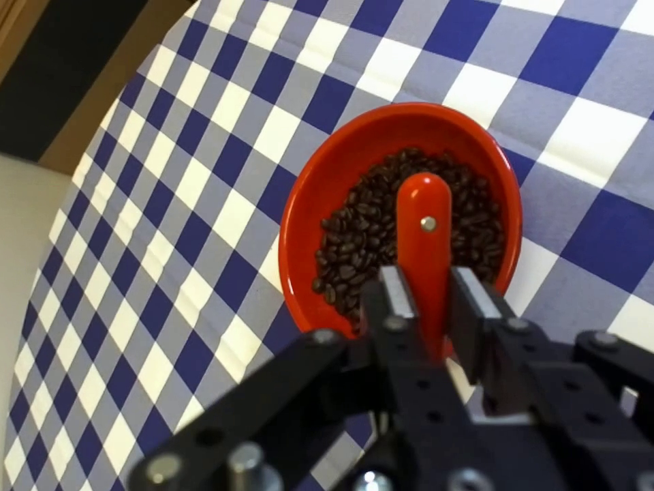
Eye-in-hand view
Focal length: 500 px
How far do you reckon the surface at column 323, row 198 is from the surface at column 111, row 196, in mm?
~374 mm
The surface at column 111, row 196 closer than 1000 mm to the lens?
yep
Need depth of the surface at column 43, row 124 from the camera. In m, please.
The surface at column 43, row 124 sits about 1.148 m away.
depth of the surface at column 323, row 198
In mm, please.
It's about 350 mm away.
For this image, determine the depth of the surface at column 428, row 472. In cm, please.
Depth: 7.6 cm.
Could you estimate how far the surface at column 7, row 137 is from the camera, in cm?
Estimated at 114.0 cm.
